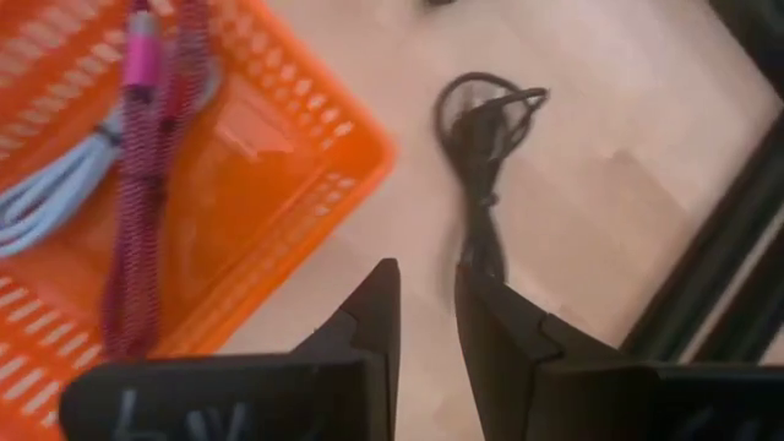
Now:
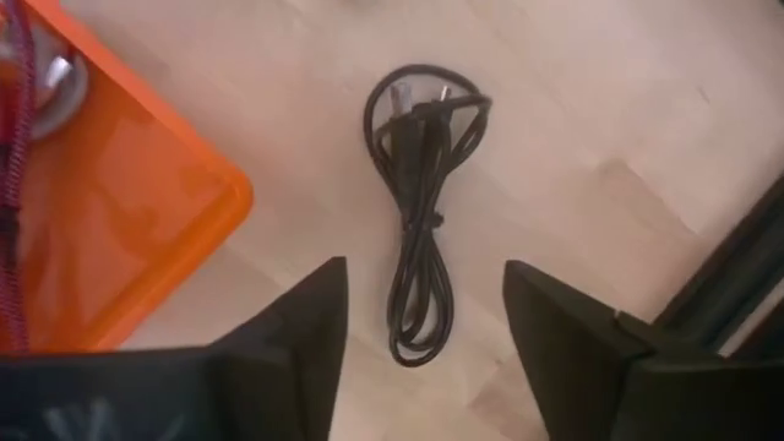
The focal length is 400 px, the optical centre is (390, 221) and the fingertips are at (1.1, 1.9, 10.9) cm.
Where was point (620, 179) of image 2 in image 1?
[627, 166]
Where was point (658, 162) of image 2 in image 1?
[654, 152]
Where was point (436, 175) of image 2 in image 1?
[495, 161]
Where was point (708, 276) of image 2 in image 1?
[700, 245]
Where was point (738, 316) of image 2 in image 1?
[725, 279]
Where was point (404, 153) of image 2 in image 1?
[474, 140]
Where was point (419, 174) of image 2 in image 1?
[482, 158]
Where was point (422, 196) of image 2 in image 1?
[484, 178]
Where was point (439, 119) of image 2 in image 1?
[500, 110]
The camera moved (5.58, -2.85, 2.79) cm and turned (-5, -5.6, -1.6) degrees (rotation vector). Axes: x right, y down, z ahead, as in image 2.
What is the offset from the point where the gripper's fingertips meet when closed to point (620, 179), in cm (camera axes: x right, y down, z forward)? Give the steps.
In image 1: (627, 166)
Lens distortion: small
With the camera's turn undone = (627, 166) rotated by (5, 5.6, 1.6) degrees = (690, 133)
Shift in x = 690 − 620 = 70 px
Pixels from centre = 690 − 390 = 300 px
Depth = (focal length × move right − pixels from centre × move ahead) / shift = (400 × 5.58 − 300 × 2.79) / 70 = (2232 − 837) / 70 = 1395 / 70 = 19.9 cm
Right of the camera = (x − centre x) × depth / focal length = (620 − 390) × 19.9 / 400 = 11.4 cm
Down from the camera = (y − centre y) × depth / focal length = (179 − 221) × 19.9 / 400 = -2.1 cm
From the fingertips = (right, down, depth) − fingertips = (11.4, -2.1, 19.9) − (1.1, 1.9, 10.9) = (10.3, -4.0, 9.0) cm
Would closing now pinch that exact spot? no
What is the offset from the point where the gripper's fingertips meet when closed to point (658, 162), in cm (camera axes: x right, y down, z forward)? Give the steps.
In image 1: (654, 152)
Lens distortion: small
With the camera's turn undone = (654, 152) rotated by (5, 5.6, 1.6) degrees = (723, 117)
Shift in x = 723 − 658 = 65 px
Pixels from centre = 723 − 390 = 333 px
Depth = (focal length × move right − pixels from centre × move ahead) / shift = (400 × 5.58 − 333 × 2.79) / 65 = (2232 − 929.07) / 65 = 1302.93 / 65 = 20.0 cm
Right of the camera = (x − centre x) × depth / focal length = (658 − 390) × 20.0 / 400 = 13.4 cm
Down from the camera = (y − centre y) × depth / focal length = (162 − 221) × 20.0 / 400 = -3.0 cm
From the fingertips = (right, down, depth) − fingertips = (13.4, -3.0, 20.0) − (1.1, 1.9, 10.9) = (12.3, -4.9, 9.1) cm
Would closing now pinch that exact spot? no
